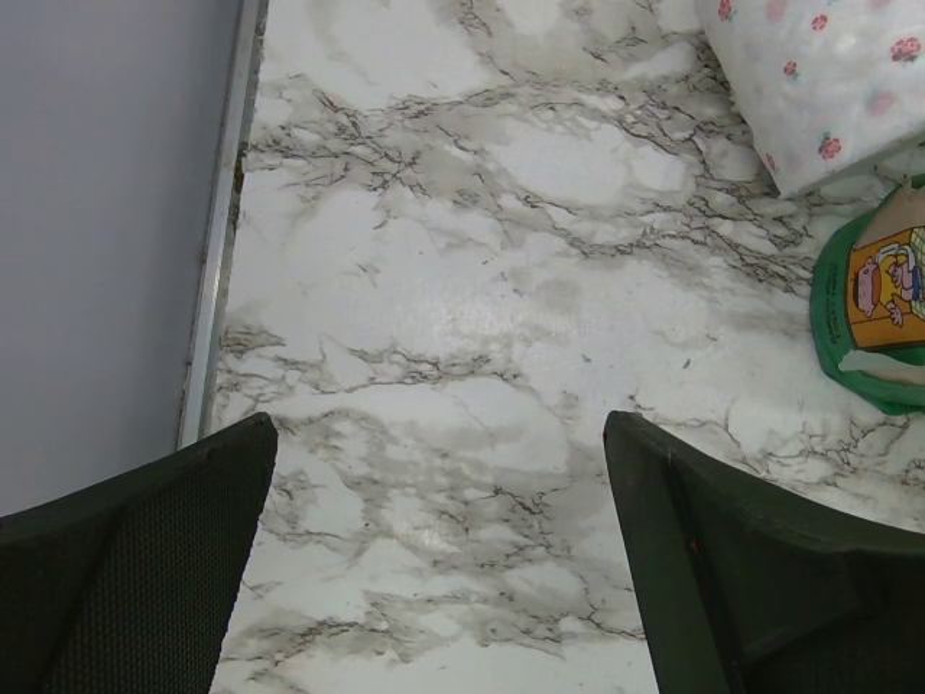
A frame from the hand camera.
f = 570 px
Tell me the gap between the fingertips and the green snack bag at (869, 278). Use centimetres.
22.2 cm.
